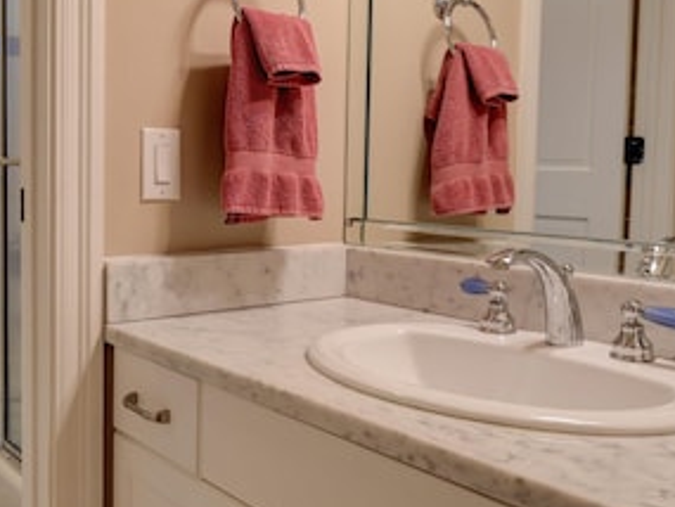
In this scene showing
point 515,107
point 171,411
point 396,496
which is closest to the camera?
point 396,496

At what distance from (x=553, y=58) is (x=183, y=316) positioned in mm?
714

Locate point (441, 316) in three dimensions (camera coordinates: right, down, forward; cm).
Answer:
(17, 10, 140)

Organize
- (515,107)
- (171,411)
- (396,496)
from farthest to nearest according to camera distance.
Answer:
(515,107)
(171,411)
(396,496)

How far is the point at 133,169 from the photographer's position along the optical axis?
1.26 metres

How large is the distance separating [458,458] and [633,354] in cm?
47

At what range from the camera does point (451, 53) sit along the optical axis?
1.46m

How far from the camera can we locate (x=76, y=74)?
3.83ft

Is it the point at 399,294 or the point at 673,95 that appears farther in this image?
the point at 399,294

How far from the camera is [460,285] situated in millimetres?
1360

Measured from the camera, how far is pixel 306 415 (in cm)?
88

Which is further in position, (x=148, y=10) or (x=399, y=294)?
(x=399, y=294)

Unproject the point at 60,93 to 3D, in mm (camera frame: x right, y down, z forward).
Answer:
(-402, -231, 1161)

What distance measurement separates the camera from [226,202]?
1.27 metres

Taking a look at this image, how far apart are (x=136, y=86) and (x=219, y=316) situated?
0.38 meters

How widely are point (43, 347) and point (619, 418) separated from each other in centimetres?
82

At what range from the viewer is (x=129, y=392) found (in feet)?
3.95

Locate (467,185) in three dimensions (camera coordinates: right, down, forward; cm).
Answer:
(22, -12, 145)

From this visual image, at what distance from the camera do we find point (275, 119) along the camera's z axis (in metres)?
1.32

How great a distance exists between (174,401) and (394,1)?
844 millimetres

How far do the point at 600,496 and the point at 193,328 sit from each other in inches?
28.1

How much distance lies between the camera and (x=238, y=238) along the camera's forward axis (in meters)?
1.41

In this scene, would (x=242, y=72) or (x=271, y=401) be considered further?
(x=242, y=72)
